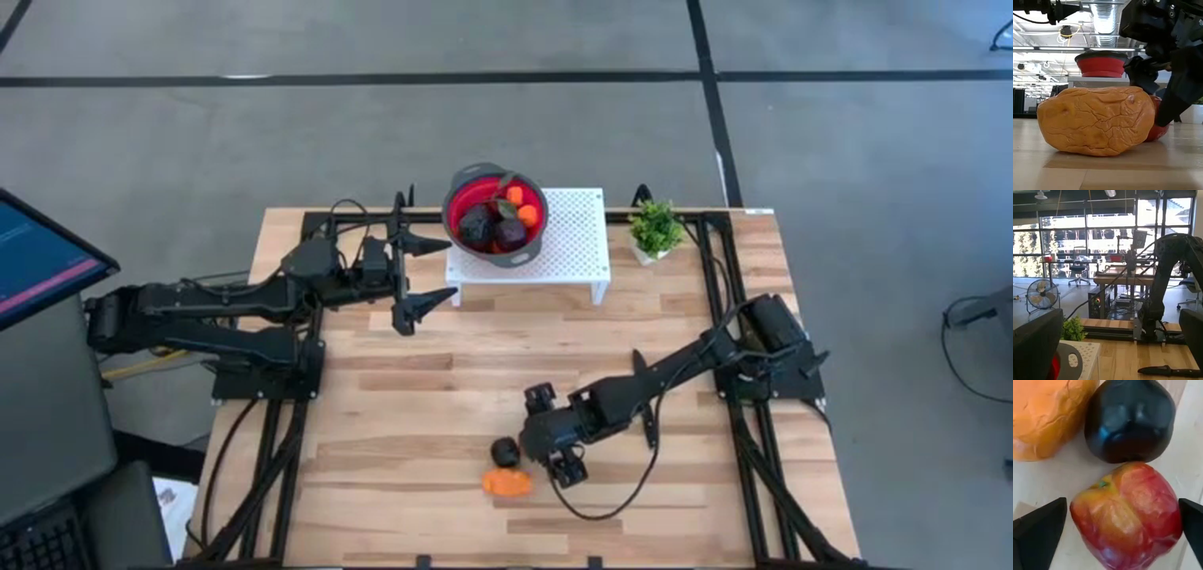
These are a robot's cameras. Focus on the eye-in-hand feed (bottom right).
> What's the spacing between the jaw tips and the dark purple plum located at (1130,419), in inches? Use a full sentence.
The Euclidean distance from the gripper fingertips to the dark purple plum located at (1130,419) is 2.0 inches.
